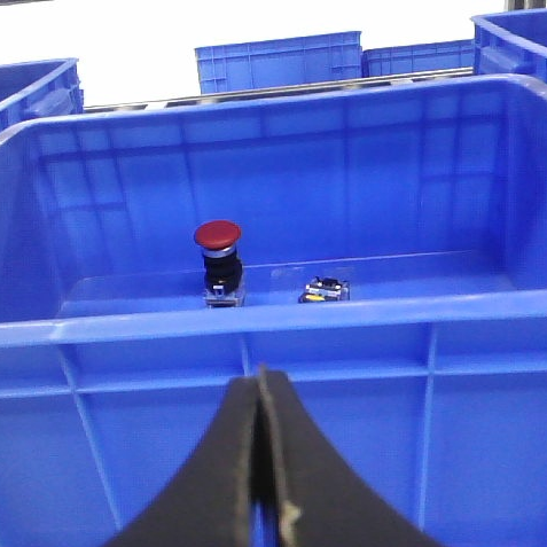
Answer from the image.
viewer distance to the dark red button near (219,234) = 448 millimeters
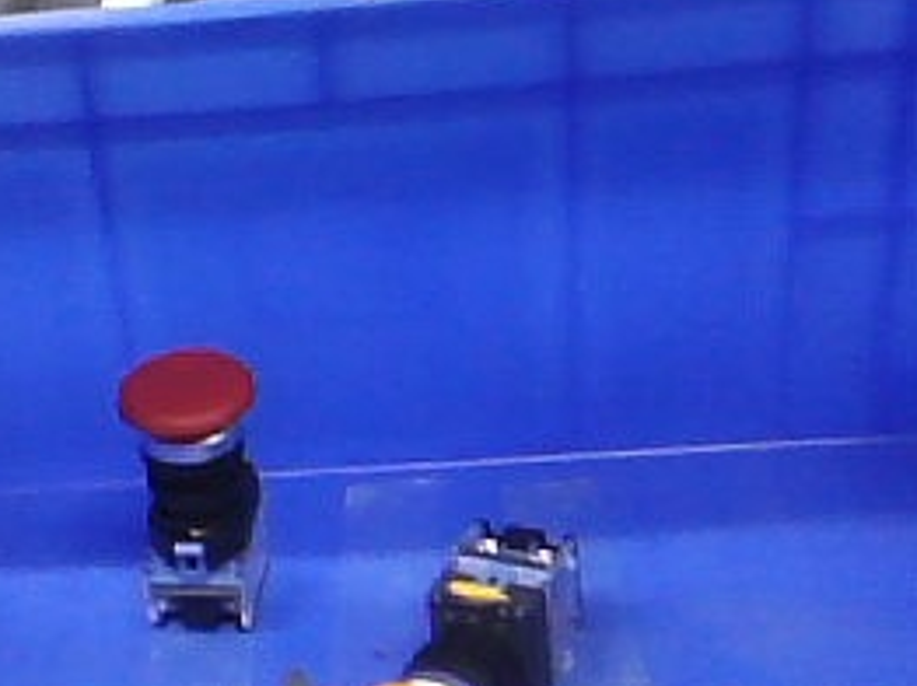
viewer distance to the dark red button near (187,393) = 460 millimeters
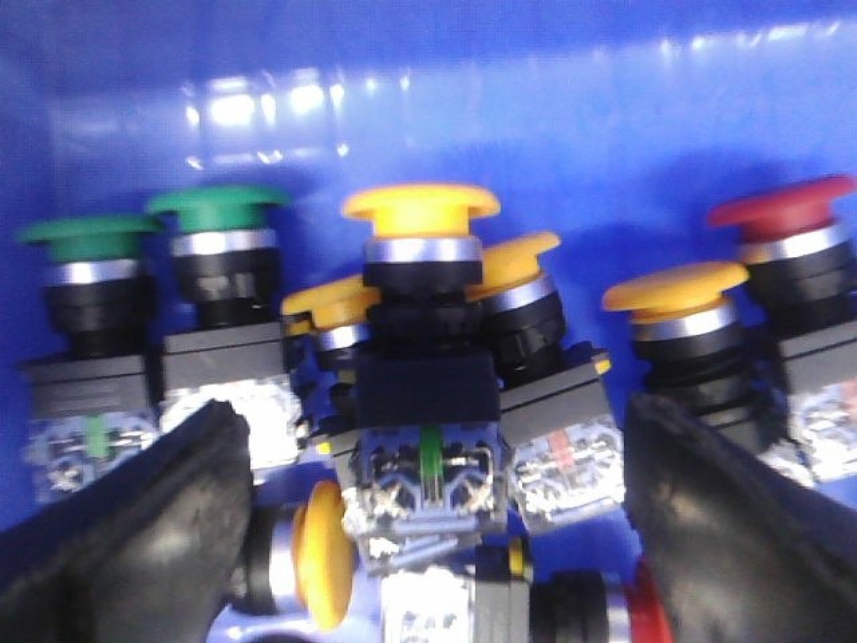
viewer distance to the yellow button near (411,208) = 146 millimeters
